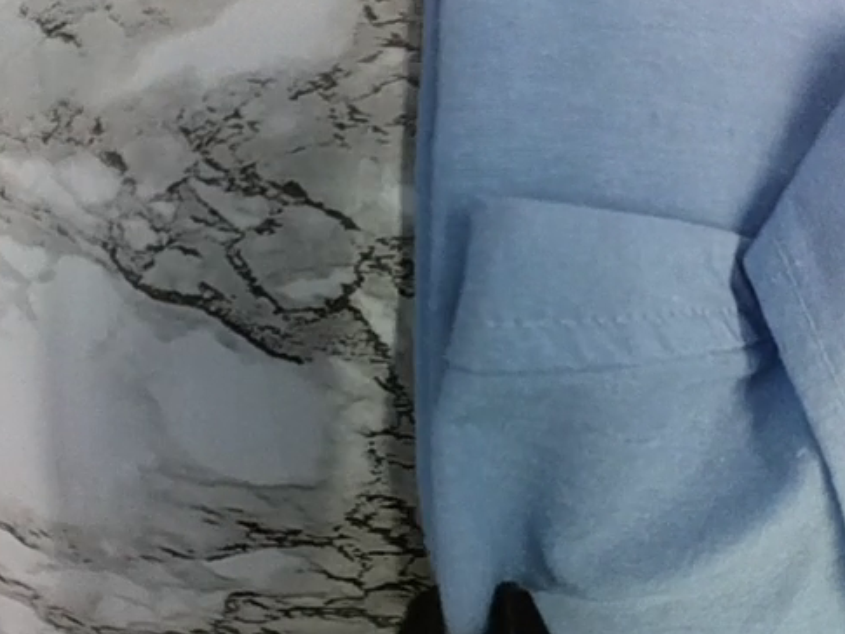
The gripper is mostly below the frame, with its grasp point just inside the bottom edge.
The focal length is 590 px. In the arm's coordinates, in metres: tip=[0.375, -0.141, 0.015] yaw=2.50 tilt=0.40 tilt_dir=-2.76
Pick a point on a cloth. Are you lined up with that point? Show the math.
Cloth: pixel (715, 182)
Going straight down, the gripper lands at: (474, 617)
Offset right in the picture ≈ 0.039 m
Offset up in the picture ≈ 0.073 m
Picture right, in the arm's axes = (cos(yaw), sin(yaw)) = (cos(2.50), sin(2.50)) = (-0.801, 0.598)
Picture up, in the arm's axes = (-sin(yaw), cos(yaw)) = (-0.598, -0.801)
Move = offset right * picture right + offset up * picture up = 0.039 * (-0.801, 0.598) + 0.073 * (-0.598, -0.801) = (-0.075, -0.035) m
New position = tip + move = (0.375, -0.141) + (-0.075, -0.035) = (0.300, -0.176) m
Length of the move = sqrt((-0.075)^2 + (-0.035)^2) = 0.083 m
Lined up (within 0.02 m)? 0.083 >= 0.02, so no
